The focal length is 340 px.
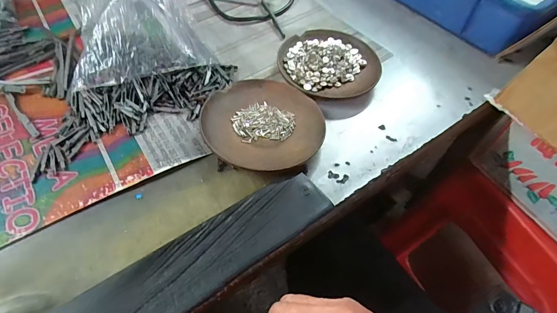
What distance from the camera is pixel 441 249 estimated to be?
0.853 metres

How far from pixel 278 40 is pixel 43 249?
0.326 meters

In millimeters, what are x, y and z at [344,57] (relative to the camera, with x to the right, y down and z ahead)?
(75, -114, 391)

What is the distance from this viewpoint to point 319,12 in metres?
0.472

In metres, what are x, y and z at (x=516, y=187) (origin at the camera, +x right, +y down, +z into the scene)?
(0.315, 0.041, 0.451)

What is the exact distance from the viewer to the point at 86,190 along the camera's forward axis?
0.936 feet

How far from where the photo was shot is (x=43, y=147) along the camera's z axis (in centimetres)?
31.1

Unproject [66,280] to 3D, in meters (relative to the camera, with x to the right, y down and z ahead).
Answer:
(-0.152, 0.088, 0.244)

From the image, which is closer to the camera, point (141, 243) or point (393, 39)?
point (141, 243)

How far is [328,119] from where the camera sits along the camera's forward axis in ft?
1.160

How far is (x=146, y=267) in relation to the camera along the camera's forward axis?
0.791 feet

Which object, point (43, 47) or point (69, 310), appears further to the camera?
point (43, 47)

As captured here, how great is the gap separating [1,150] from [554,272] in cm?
63.1

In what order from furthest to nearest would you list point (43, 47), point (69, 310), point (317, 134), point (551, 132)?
1. point (551, 132)
2. point (43, 47)
3. point (317, 134)
4. point (69, 310)

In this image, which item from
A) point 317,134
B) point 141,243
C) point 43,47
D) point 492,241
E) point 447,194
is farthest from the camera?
point 447,194

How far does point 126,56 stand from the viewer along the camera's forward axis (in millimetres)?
338

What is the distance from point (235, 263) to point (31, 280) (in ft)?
0.472

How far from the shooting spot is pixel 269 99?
13.79 inches

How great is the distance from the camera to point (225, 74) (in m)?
0.376

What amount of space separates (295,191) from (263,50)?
0.673 ft

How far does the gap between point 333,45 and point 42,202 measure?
1.085 feet

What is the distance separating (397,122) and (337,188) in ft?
0.353

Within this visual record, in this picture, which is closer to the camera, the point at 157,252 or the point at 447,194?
the point at 157,252
